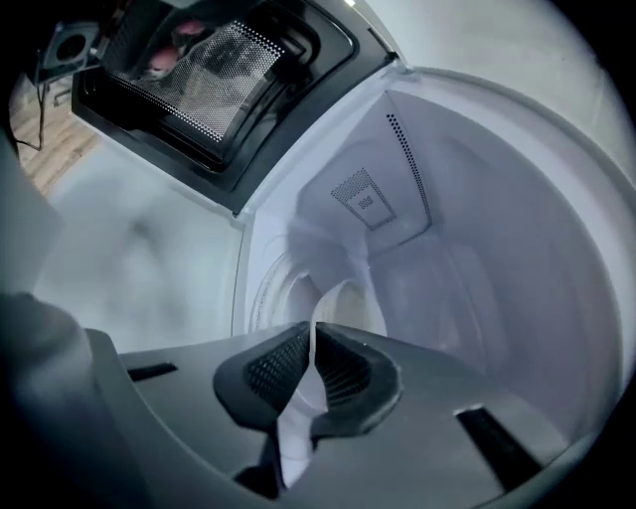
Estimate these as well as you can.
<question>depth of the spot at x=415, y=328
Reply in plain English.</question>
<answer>The camera is separated from the spot at x=415, y=328 by 0.237 m.</answer>
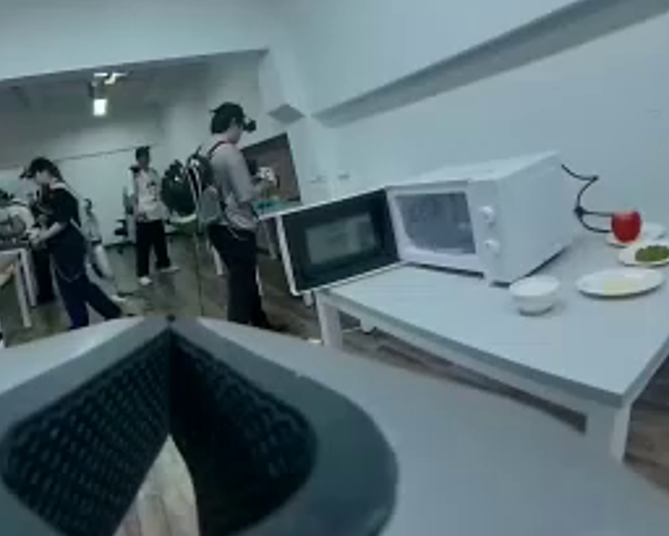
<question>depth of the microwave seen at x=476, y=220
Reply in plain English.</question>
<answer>The camera is separated from the microwave seen at x=476, y=220 by 1.021 m.</answer>
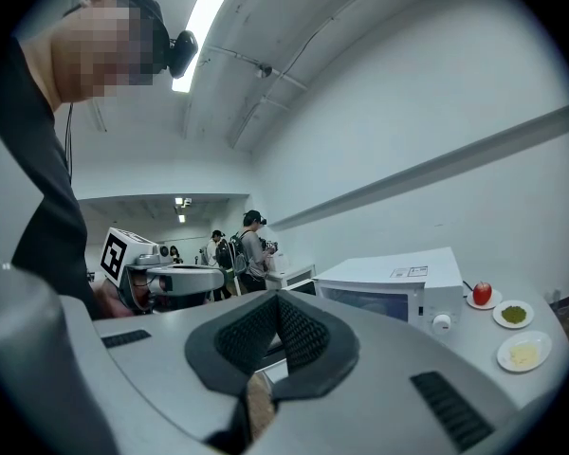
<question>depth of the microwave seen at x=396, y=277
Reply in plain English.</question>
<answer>The camera is separated from the microwave seen at x=396, y=277 by 0.302 m.</answer>
